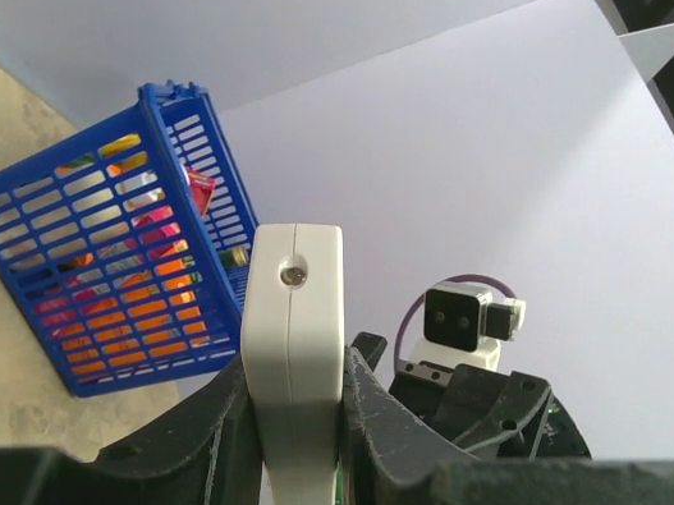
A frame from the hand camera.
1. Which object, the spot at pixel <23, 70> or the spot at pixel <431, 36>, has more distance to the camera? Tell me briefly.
Farther: the spot at pixel <431, 36>
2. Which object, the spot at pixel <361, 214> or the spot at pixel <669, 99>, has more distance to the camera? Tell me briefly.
Farther: the spot at pixel <669, 99>
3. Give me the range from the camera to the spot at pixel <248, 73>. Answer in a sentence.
The spot at pixel <248, 73> sits about 835mm away.
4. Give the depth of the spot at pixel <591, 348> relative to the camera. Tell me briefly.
Around 787mm.
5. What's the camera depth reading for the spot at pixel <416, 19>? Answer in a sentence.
It's roughly 861mm from the lens.
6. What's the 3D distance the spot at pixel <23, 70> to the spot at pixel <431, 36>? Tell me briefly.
About 659mm, straight-line.
